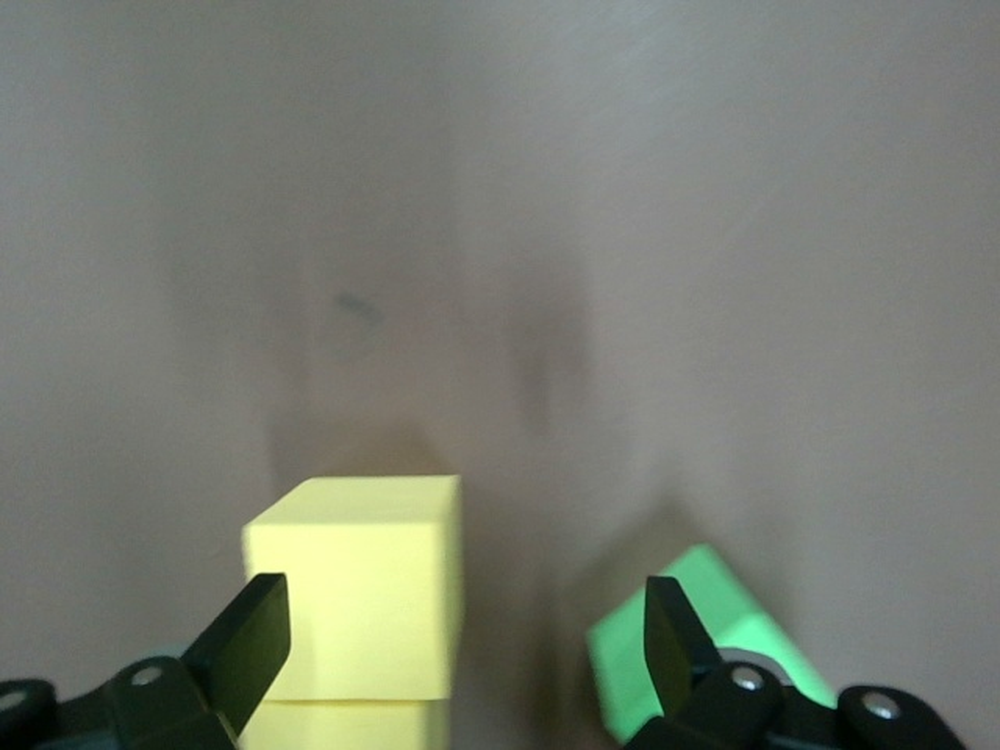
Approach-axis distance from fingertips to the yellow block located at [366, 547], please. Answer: Something like 27 millimeters.
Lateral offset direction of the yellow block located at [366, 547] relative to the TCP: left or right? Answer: From what I can see, left.
